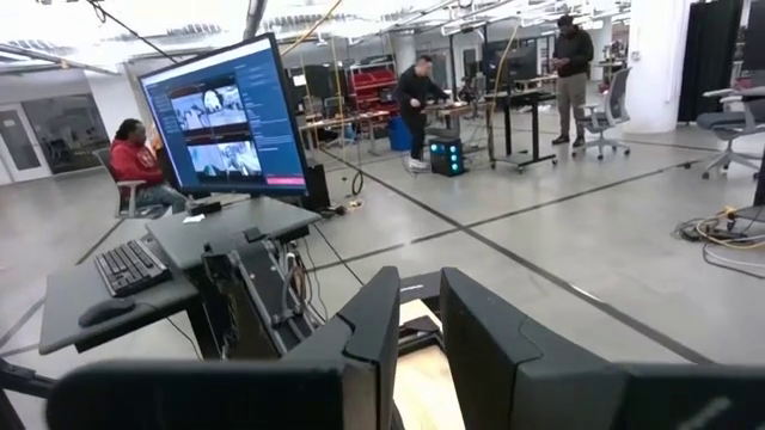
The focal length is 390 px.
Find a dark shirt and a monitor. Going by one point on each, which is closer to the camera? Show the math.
Dark shirt: at (575, 48), depth ≈ 487.0 cm
Monitor: at (216, 96), depth ≈ 112.0 cm
Depths: 112.0 < 487.0
Closer to the camera: monitor
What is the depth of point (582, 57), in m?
4.885
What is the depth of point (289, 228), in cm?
122.8
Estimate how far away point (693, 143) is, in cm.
511.1
